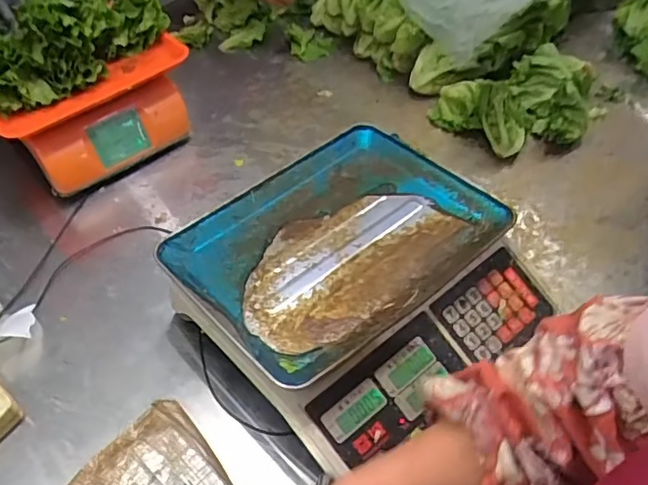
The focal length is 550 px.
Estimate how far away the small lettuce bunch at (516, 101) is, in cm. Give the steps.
Edges: (436, 126), (587, 63)
Physical span ≈ 24.8 cm
Apparent span = √((587 - 436)² + (126 - 63)²) = 164 px
Distance from the camera = focal length · physical span / apparent span = 550 · 24.8 / 164 = 83.2 cm
